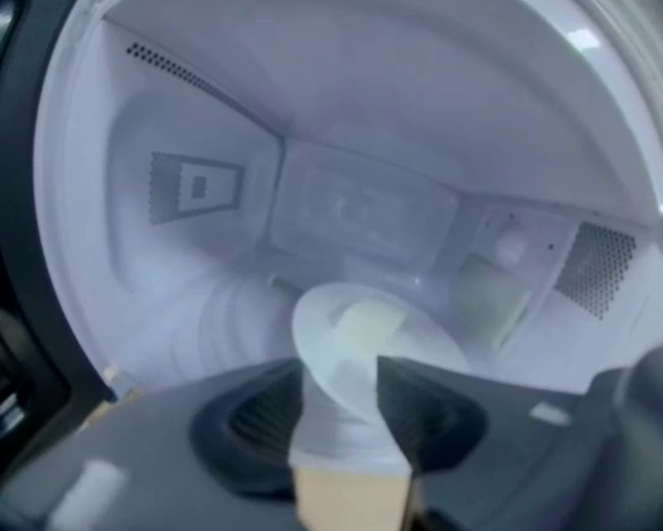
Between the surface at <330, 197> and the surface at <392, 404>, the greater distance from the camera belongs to the surface at <330, 197>.
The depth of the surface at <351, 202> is 0.28 m.
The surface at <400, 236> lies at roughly 0.29 m from the camera.
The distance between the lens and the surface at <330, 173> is 0.27 m.
